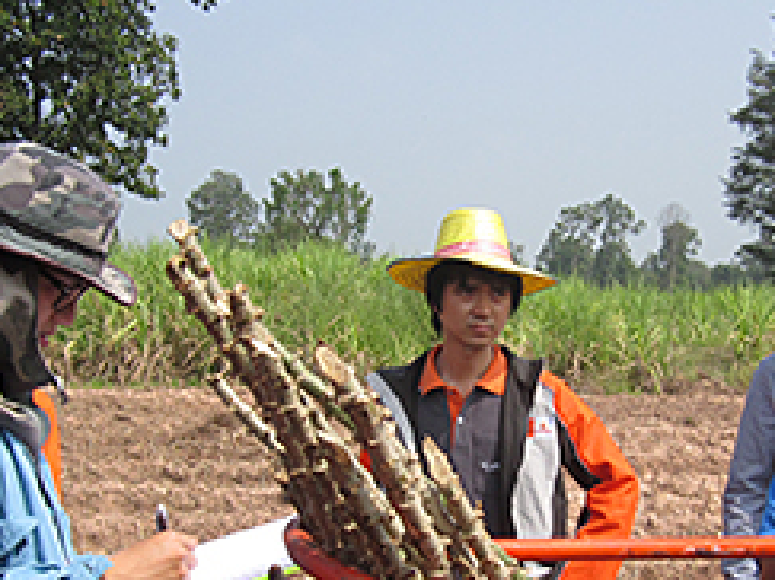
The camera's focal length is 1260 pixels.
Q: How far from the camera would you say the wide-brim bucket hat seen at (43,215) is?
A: 160.1 cm
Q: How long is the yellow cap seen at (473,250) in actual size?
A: 34.1 cm
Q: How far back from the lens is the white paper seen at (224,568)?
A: 189.5 cm
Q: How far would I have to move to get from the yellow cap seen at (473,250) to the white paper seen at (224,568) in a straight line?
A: 97.2 cm
